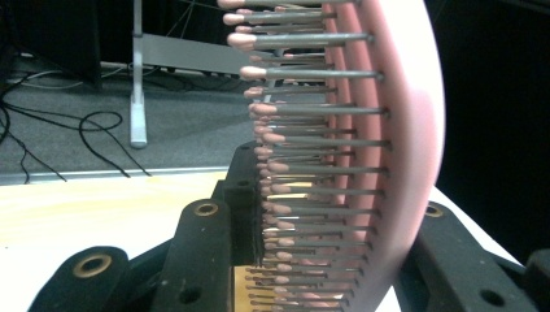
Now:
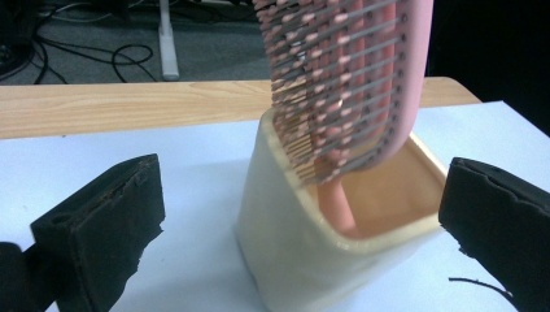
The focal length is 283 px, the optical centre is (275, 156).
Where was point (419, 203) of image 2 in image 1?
out of view
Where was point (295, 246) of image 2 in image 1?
out of view
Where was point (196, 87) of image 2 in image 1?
[151, 183]
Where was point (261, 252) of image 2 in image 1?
out of view
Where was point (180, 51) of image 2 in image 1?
[151, 118]
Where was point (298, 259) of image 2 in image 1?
out of view
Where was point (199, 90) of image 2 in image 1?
[154, 185]
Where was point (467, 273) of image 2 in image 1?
out of view
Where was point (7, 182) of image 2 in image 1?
out of view
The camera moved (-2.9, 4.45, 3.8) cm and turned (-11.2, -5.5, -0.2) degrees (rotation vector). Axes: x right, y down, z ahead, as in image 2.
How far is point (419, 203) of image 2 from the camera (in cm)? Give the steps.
Match in image 1: out of view, so can't triangulate
Depth ≈ 14.9 cm
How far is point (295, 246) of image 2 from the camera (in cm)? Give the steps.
Match in image 1: out of view, so can't triangulate
Depth ≈ 11.8 cm
